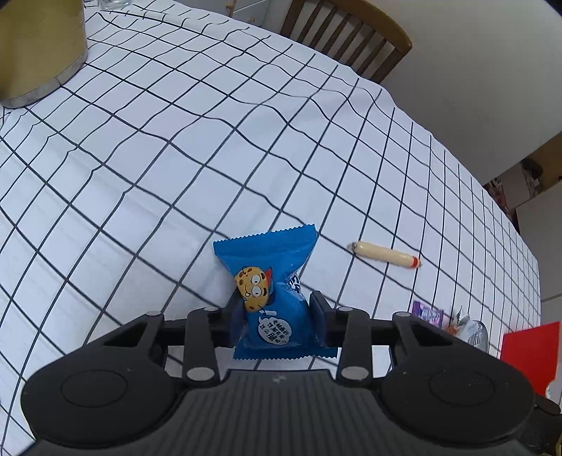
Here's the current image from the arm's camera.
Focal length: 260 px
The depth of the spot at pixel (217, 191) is 21 centimeters.
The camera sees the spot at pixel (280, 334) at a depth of 13 centimeters.
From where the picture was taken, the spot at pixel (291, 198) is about 23 centimeters away.
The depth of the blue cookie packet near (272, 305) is 13 centimeters.
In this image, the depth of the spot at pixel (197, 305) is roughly 17 centimeters.
